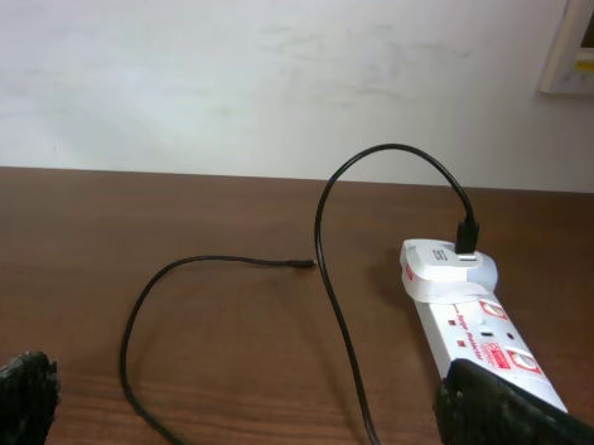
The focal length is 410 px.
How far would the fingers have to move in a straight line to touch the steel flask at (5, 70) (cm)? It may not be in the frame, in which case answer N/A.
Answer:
N/A
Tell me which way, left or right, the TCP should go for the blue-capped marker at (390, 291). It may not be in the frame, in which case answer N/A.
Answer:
N/A
